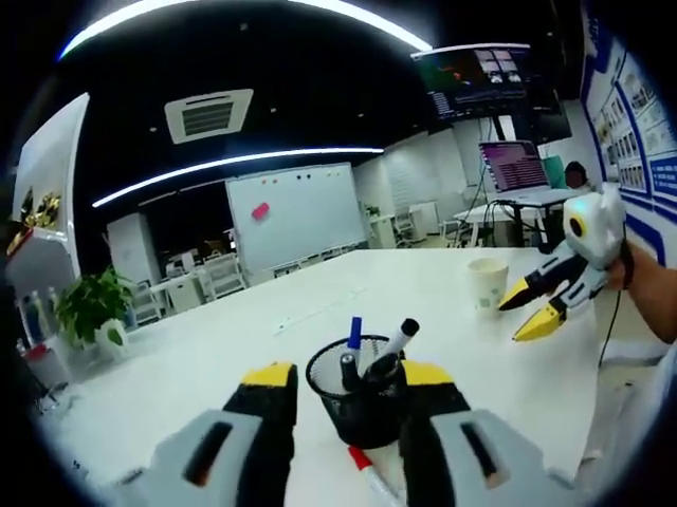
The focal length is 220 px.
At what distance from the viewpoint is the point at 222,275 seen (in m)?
2.880

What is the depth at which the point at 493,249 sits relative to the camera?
0.681 meters

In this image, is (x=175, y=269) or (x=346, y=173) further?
(x=175, y=269)

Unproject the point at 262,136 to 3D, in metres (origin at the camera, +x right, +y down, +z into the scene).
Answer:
(-1.426, -2.040, 3.180)

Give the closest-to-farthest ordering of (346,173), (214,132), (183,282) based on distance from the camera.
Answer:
1. (346,173)
2. (214,132)
3. (183,282)

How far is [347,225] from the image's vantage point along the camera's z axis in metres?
1.553

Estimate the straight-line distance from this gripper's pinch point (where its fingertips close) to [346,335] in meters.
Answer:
0.312

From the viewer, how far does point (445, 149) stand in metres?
4.334

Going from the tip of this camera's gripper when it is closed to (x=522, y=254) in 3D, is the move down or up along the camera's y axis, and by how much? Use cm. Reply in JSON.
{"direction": "up", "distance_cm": 6.1}

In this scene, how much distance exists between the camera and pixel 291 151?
3927mm

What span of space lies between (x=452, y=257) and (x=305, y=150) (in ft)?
13.794

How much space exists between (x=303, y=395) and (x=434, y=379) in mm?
254

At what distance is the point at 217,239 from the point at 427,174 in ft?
17.522

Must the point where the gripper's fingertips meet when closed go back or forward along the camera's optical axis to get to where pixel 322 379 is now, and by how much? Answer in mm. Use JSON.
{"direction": "forward", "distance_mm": 49}

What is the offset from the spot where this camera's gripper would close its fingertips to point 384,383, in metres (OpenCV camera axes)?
(0.031, 0.045, 0.022)

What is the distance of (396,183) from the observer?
546.1cm

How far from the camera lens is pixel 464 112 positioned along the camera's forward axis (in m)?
0.647

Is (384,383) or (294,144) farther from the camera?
(294,144)

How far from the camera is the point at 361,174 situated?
621.8cm

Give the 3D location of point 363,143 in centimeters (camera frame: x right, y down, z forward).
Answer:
(39.2, -277.3, 490.2)

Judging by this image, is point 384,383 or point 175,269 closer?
point 384,383

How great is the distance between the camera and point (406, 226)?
4689 millimetres

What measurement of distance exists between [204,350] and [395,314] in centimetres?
47.8

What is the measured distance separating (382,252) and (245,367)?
85.5 centimetres

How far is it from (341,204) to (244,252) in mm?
726

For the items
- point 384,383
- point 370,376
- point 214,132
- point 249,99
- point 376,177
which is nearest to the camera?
point 370,376

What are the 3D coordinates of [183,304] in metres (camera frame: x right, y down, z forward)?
(-2.143, 0.622, 2.295)
